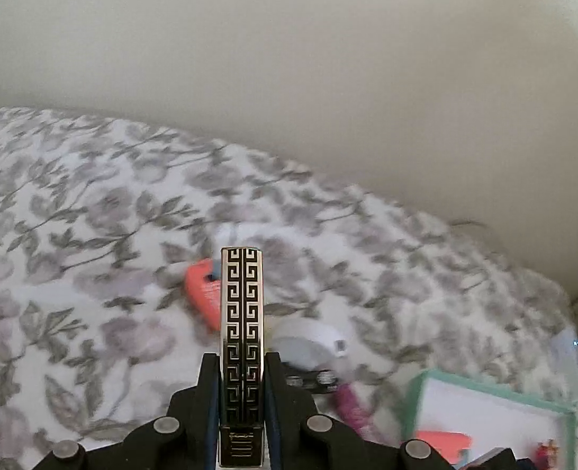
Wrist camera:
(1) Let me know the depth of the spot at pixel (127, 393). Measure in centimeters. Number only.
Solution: 21.3
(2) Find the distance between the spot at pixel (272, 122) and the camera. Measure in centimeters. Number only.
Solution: 47.0
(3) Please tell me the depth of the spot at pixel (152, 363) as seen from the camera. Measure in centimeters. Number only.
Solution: 23.7
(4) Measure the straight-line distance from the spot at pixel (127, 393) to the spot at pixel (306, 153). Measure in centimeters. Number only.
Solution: 40.4
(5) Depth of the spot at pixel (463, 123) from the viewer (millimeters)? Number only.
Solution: 398
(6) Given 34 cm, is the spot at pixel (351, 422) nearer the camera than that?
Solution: yes
